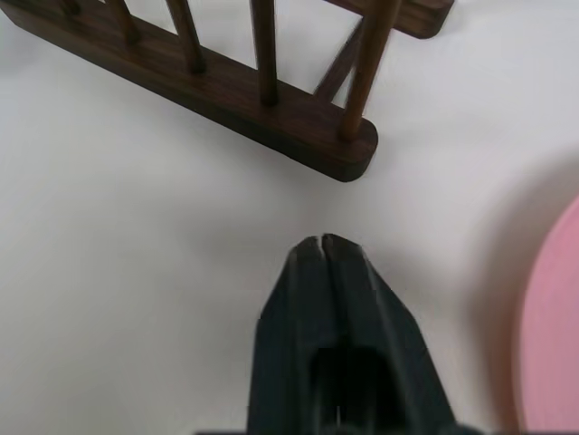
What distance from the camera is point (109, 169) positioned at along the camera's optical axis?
160 millimetres

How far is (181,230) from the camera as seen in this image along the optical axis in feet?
0.49

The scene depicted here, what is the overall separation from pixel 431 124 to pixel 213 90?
0.331 ft

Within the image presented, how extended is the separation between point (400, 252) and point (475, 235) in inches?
1.30

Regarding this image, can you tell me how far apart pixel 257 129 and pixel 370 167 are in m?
0.05

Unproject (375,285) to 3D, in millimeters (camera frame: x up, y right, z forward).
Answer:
(-14, 18, 71)

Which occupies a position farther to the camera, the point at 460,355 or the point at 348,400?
the point at 460,355

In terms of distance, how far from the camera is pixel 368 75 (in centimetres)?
11.5

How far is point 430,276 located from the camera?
0.14m

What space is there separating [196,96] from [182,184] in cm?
3.9

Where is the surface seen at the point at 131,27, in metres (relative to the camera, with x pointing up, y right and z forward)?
(0.086, -0.069, 0.159)

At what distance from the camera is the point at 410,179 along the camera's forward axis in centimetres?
15.7

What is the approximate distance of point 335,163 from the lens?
14.7 centimetres

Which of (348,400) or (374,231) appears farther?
(374,231)

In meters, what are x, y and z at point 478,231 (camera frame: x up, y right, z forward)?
(-0.006, 0.081, 0.149)

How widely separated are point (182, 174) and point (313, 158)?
5.9 centimetres

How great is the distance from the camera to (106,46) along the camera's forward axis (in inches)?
6.49

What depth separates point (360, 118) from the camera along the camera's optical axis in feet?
0.44

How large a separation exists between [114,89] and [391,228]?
14.8 centimetres

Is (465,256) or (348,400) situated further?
(465,256)

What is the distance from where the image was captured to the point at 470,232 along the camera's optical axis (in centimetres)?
14.9
